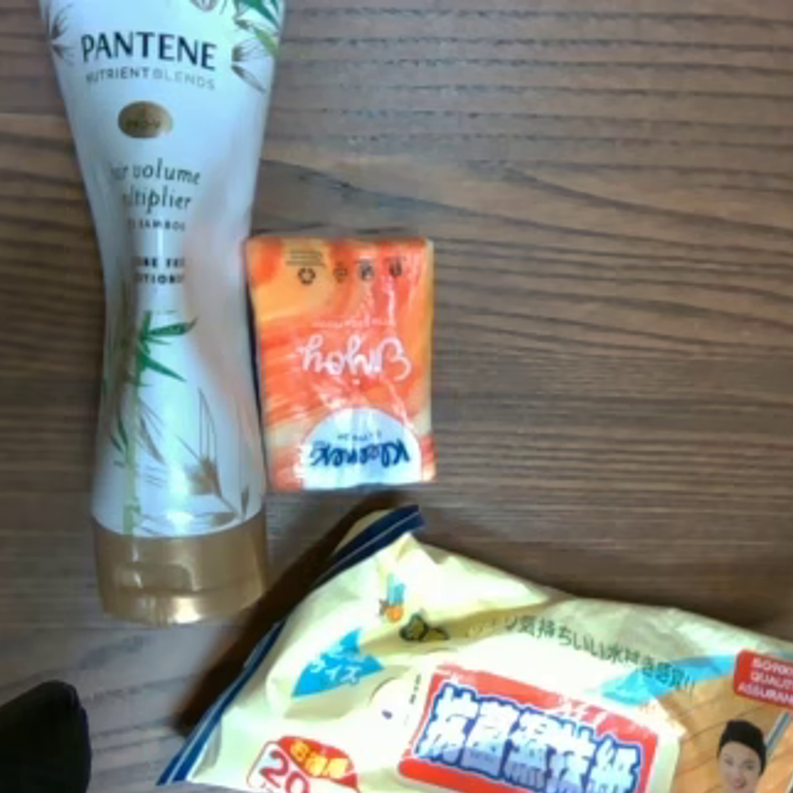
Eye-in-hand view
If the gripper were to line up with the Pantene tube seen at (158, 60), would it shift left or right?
Left
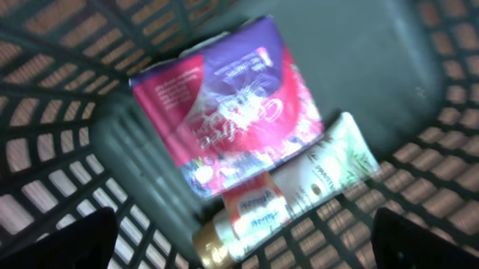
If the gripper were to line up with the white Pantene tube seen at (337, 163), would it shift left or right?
Right
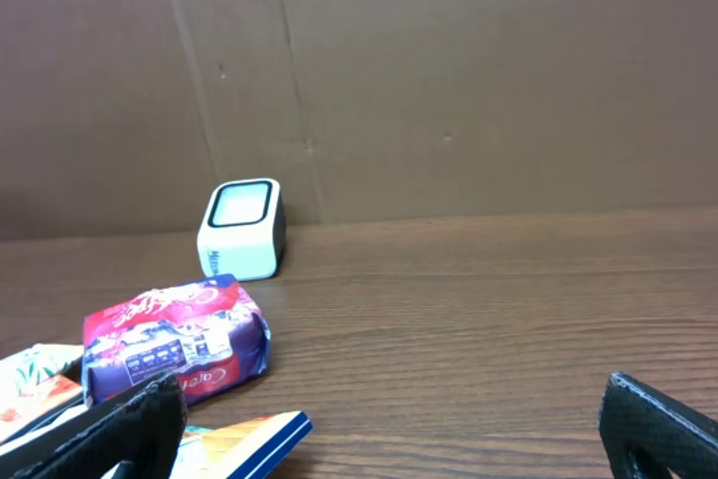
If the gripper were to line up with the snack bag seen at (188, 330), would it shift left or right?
Left
